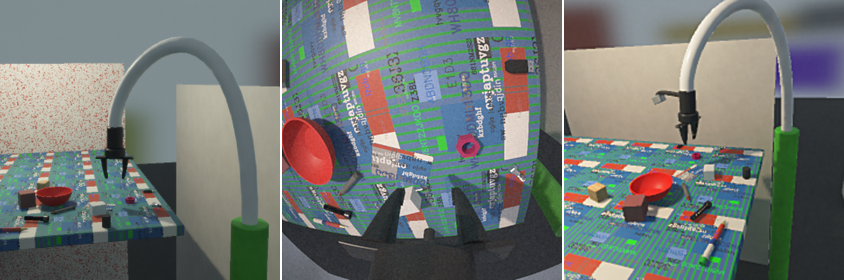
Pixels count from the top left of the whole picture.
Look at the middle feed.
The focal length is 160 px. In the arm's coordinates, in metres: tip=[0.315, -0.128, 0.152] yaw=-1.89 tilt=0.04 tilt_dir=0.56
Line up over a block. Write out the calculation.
Block: at (410, 202)
Spot straight below the gripper: (432, 149)
Error right in the picture ~ -0.032 m
Error up in the picture ~ -0.069 m
Picture right, in the arm's axes = (cos(yaw), sin(yaw)) = (cos(-1.89), sin(-1.89)) = (-0.314, -0.949)
Picture up, in the arm's axes = (-sin(yaw), cos(yaw)) = (0.949, -0.314)
Move = error right * picture right + error up * picture up = -0.032 * (-0.314, -0.949) + (-0.069) * (0.949, -0.314) = (-0.055, 0.052) m
Target = tip + move = (0.315, -0.128) + (-0.055, 0.052) = (0.260, -0.076) m
Length of the move = sqrt((-0.055)**2 + 0.052**2) = 0.076 m
Lined up already (within 0.02 m)? 0.076 >= 0.02, so no
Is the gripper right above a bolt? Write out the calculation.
Bolt: at (422, 189)
Spot straight below the gripper: (432, 149)
Error right in the picture ~ -0.017 m
Error up in the picture ~ -0.066 m
Picture right, in the arm's axes = (cos(yaw), sin(yaw)) = (cos(-1.89), sin(-1.89)) = (-0.314, -0.949)
Picture up, in the arm's axes = (-sin(yaw), cos(yaw)) = (0.949, -0.314)
Move = error right * picture right + error up * picture up = -0.017 * (-0.314, -0.949) + (-0.066) * (0.949, -0.314) = (-0.057, 0.037) m
Target = tip + move = (0.315, -0.128) + (-0.057, 0.037) = (0.258, -0.091) m
Length of the move = sqrt((-0.057)**2 + 0.037**2) = 0.068 m
Lined up (within 0.02 m)? 0.068 >= 0.02, so no
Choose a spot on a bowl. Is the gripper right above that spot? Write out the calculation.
Bowl: at (308, 149)
Spot straight below the gripper: (432, 149)
Error right in the picture ~ -0.213 m
Error up in the picture ~ -0.001 m
Picture right, in the arm's axes = (cos(yaw), sin(yaw)) = (cos(-1.89), sin(-1.89)) = (-0.314, -0.949)
Picture up, in the arm's axes = (-sin(yaw), cos(yaw)) = (0.949, -0.314)
Move = error right * picture right + error up * picture up = -0.213 * (-0.314, -0.949) + (-0.001) * (0.949, -0.314) = (0.066, 0.202) m
Target = tip + move = (0.315, -0.128) + (0.066, 0.202) = (0.381, 0.074) m
Length of the move = sqrt(0.066**2 + 0.202**2) = 0.213 m
Lined up (within 0.02 m)? 0.213 >= 0.02, so no
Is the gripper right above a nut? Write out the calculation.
Nut: at (468, 151)
Spot straight below the gripper: (432, 149)
Error right in the picture ~ 0.047 m
Error up in the picture ~ 0.001 m
Picture right, in the arm's axes = (cos(yaw), sin(yaw)) = (cos(-1.89), sin(-1.89)) = (-0.314, -0.949)
Picture up, in the arm's axes = (-sin(yaw), cos(yaw)) = (0.949, -0.314)
Move = error right * picture right + error up * picture up = 0.047 * (-0.314, -0.949) + 0.001 * (0.949, -0.314) = (-0.014, -0.045) m
Target = tip + move = (0.315, -0.128) + (-0.014, -0.045) = (0.301, -0.173) m
Length of the move = sqrt((-0.014)**2 + (-0.045)**2) = 0.047 m
Lined up (within 0.02 m)? 0.047 >= 0.02, so no
